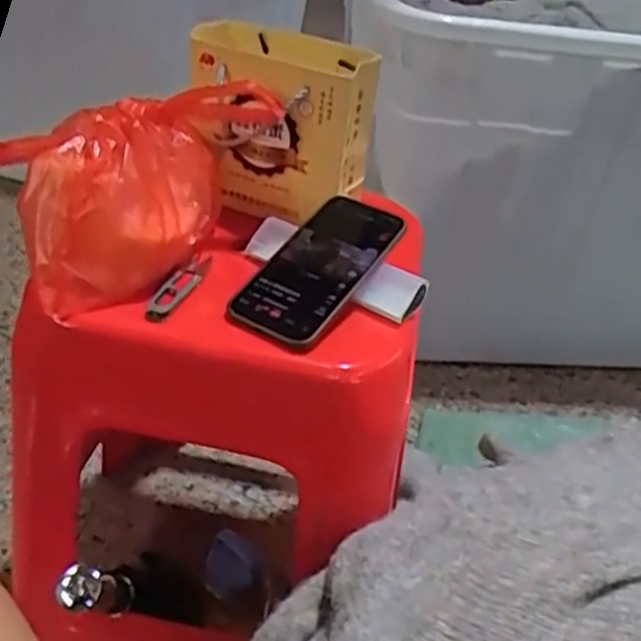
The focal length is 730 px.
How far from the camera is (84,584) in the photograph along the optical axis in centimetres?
59.5

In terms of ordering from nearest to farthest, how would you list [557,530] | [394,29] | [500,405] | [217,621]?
[557,530] < [217,621] < [394,29] < [500,405]

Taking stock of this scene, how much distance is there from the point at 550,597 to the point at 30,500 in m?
0.416

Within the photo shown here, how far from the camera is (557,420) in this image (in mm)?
1165

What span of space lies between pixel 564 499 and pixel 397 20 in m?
0.569

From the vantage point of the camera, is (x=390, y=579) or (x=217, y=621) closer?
(x=390, y=579)

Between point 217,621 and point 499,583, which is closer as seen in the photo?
point 499,583

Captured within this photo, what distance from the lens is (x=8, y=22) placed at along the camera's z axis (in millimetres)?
1481

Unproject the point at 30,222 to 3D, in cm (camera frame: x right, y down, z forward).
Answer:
(-20.3, -6.9, 51.2)

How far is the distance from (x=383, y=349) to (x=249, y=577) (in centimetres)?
28.4

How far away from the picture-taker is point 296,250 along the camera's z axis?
587 millimetres

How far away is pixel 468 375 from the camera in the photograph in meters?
1.258

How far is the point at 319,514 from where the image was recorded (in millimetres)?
566

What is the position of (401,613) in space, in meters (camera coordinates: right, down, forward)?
(0.058, 0.209, 0.522)

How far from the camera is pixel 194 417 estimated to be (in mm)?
541

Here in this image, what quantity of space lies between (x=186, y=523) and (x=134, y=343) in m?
0.501

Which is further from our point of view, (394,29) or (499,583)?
(394,29)

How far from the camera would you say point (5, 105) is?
1.537 meters

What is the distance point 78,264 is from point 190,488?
21.39 inches

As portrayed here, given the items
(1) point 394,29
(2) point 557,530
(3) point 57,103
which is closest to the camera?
(2) point 557,530

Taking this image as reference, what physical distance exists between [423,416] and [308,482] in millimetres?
652

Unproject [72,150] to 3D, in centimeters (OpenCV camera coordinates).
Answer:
(-17.3, -11.9, 51.3)

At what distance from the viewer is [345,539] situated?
565 mm
